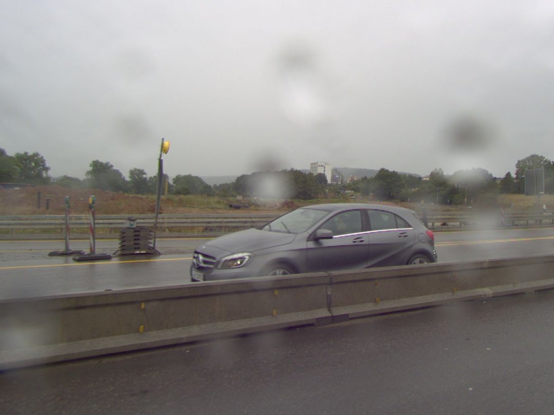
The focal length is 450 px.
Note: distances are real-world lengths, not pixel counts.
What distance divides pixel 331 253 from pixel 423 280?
137cm

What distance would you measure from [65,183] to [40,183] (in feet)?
12.6

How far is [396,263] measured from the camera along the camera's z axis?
6106 millimetres

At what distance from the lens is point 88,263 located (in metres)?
11.0

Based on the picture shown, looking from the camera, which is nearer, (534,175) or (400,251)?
(400,251)

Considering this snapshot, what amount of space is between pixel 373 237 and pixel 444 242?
156 cm

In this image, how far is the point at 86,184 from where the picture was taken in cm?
7809

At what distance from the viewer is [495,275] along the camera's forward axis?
7204 mm

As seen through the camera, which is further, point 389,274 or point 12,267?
point 12,267

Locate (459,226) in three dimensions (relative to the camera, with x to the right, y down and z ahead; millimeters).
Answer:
(9464, 954, 22951)

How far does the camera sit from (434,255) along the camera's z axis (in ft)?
25.5

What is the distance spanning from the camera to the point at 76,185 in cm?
7756

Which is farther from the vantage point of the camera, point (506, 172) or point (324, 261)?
point (506, 172)

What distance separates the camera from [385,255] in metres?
7.18

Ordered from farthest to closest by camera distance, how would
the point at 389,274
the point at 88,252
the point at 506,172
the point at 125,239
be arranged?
the point at 506,172 > the point at 125,239 > the point at 88,252 > the point at 389,274

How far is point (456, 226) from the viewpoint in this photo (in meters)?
23.3

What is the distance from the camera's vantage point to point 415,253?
24.2ft

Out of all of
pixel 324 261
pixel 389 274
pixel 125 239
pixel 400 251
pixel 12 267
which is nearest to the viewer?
pixel 389 274

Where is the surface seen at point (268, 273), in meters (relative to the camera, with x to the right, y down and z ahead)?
(-0.11, 0.88, 6.28)

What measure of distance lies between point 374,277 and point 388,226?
1.60m

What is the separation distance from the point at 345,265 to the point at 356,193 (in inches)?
848

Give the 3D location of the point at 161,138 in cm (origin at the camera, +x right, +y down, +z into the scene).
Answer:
(-315, -182, 1249)

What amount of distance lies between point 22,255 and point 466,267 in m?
9.80
